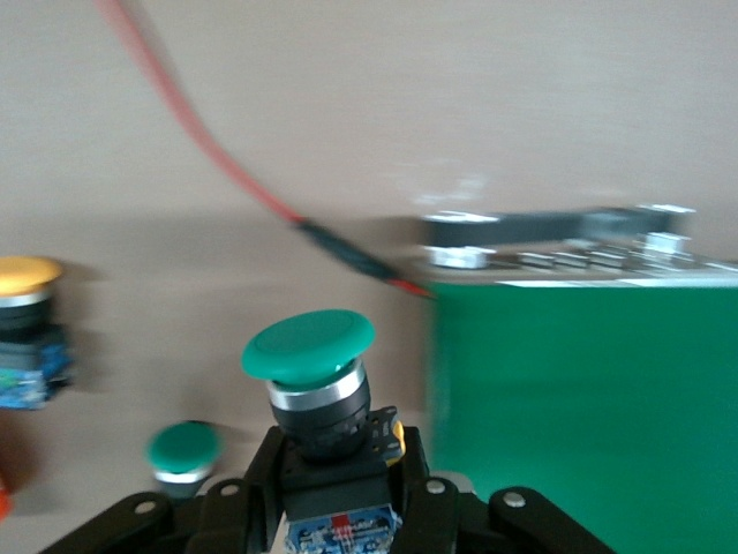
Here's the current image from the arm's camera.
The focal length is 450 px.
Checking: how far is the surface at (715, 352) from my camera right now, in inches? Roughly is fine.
7 in.
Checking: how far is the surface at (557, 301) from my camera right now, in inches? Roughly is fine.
7 in.
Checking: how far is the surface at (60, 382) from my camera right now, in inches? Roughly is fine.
10 in.
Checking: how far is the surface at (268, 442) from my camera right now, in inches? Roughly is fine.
6 in.
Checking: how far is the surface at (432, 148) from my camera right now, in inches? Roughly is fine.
9 in.
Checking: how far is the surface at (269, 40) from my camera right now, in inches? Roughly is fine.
9 in.
